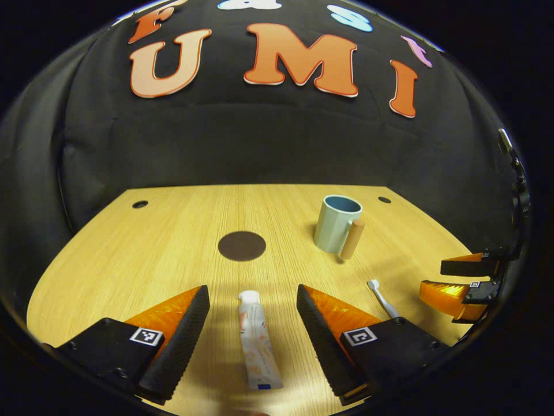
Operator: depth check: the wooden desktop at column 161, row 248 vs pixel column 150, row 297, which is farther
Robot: wooden desktop at column 161, row 248
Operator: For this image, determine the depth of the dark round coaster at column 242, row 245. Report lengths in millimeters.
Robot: 370
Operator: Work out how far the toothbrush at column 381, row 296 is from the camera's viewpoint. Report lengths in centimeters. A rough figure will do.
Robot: 23
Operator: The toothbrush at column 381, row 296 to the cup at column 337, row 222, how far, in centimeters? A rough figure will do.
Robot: 16
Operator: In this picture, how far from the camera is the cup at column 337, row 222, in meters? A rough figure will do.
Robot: 0.31
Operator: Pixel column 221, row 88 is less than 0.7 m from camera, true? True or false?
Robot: True
